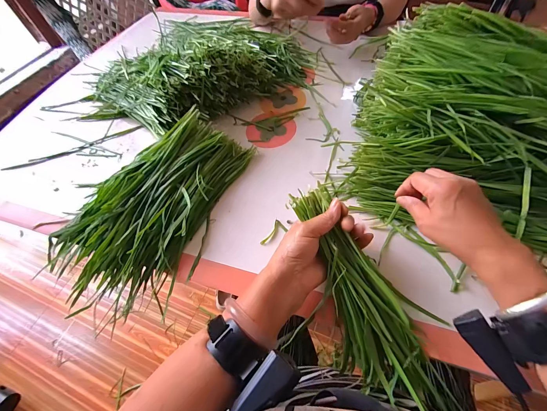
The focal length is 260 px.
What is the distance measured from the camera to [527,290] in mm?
231

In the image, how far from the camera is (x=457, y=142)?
36.4 cm

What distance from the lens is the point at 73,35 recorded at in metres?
1.055

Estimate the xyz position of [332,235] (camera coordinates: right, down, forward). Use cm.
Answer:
(7.3, 3.7, 32.5)

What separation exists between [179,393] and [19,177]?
0.523 metres

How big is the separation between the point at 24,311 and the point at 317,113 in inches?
54.89

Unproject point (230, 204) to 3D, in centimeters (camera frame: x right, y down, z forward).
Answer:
(-6.8, -0.2, 42.4)

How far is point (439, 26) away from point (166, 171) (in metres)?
0.551

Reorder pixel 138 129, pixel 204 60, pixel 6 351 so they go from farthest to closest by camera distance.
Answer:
pixel 6 351 → pixel 138 129 → pixel 204 60

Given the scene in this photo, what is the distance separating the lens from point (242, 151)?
1.528 ft

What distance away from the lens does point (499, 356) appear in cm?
25.4

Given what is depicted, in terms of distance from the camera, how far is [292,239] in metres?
0.308

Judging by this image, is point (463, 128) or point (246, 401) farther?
point (463, 128)

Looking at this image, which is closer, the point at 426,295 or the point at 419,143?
the point at 426,295

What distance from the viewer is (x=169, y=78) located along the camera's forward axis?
0.467 metres

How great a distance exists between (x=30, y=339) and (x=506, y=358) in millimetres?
1430

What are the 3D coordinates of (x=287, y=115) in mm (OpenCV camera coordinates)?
(27, -182, 532)

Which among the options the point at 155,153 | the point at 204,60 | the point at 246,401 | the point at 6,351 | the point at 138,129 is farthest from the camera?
the point at 6,351

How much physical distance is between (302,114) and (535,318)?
1.456 feet

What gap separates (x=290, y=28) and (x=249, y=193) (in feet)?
1.914

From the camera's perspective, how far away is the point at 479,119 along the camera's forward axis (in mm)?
382

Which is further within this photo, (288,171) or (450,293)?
(288,171)

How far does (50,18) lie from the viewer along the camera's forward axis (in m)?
1.038
